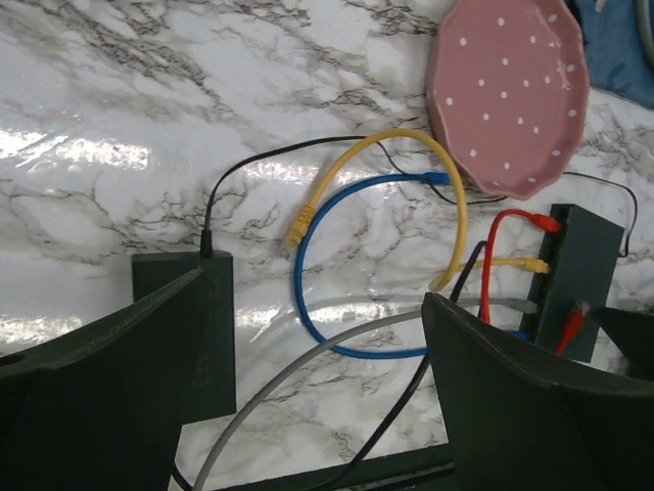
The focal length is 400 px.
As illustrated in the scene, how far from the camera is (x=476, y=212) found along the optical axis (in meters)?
0.378

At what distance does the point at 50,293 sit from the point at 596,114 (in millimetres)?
536

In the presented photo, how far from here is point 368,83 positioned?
1.027ft

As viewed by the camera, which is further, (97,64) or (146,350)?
(97,64)

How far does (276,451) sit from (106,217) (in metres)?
0.216

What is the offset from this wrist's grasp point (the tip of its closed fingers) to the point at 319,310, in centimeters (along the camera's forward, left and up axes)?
(16.9, 0.2, -2.9)

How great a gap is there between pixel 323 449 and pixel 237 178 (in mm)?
233

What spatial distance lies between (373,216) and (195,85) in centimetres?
16.3

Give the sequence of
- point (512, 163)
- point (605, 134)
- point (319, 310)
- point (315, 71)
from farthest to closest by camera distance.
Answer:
1. point (605, 134)
2. point (512, 163)
3. point (319, 310)
4. point (315, 71)

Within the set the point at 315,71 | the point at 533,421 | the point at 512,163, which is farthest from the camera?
the point at 512,163

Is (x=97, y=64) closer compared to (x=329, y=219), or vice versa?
(x=97, y=64)

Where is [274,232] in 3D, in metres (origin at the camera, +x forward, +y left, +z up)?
(0.294, 0.041, 0.013)

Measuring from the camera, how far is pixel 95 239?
0.803ft

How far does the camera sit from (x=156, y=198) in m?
0.257

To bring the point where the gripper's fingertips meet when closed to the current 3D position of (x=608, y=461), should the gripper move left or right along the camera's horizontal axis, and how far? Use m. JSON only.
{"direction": "right", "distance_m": 0.045}

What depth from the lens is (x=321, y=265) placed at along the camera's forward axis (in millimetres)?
314

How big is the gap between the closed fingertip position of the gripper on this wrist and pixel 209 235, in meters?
0.129

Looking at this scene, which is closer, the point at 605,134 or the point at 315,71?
the point at 315,71

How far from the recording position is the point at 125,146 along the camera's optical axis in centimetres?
24.6

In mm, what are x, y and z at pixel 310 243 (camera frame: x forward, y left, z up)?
(308, 15, 5)

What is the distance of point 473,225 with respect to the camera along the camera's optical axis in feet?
1.245

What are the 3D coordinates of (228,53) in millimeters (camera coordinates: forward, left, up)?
(266, 68, 131)

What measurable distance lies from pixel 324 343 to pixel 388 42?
239 millimetres

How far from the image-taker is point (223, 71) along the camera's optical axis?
0.265 metres

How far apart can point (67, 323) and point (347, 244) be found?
199mm

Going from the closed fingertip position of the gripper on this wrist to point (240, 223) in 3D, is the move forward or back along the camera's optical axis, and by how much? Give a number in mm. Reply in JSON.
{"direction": "forward", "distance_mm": 134}

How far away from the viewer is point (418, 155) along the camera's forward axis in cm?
34.2
